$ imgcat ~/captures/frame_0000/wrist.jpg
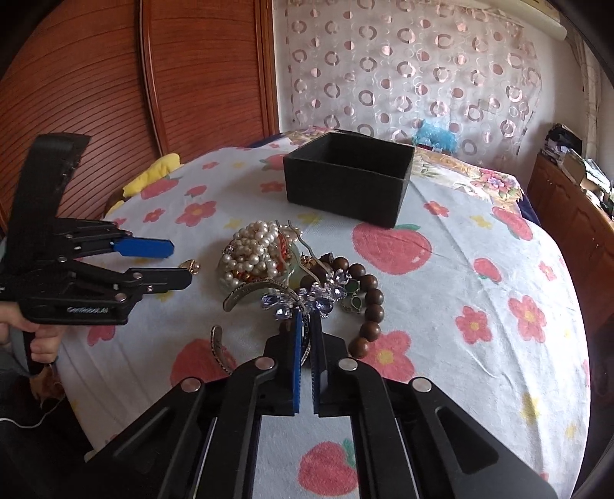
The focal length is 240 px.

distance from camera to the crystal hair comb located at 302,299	5.8 inches
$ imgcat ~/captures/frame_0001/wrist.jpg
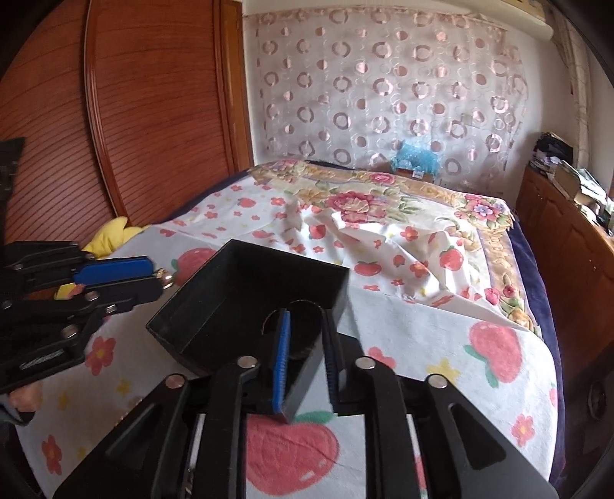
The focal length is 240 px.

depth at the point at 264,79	64.6 inches
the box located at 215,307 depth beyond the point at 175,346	1.7 inches
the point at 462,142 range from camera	53.8 inches
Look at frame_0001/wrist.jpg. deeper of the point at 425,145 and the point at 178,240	The point at 425,145
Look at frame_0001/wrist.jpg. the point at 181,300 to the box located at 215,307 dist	1.9 inches
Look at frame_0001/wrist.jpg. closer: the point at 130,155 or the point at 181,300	The point at 181,300
